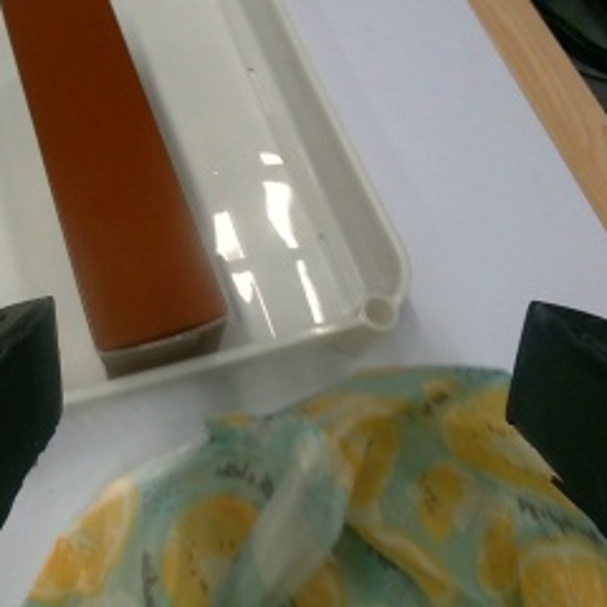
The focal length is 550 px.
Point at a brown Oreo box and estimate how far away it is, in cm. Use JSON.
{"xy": [153, 302], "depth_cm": 19.4}
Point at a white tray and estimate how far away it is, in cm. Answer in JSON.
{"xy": [309, 261], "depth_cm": 27.4}
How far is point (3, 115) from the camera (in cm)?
28.4
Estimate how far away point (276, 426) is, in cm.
16.6
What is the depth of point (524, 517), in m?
0.195
